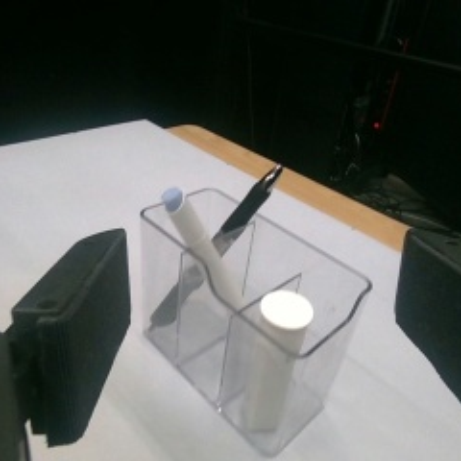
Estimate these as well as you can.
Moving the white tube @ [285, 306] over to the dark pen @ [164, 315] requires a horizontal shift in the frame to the left.
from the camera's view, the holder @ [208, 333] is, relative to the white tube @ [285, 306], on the left.
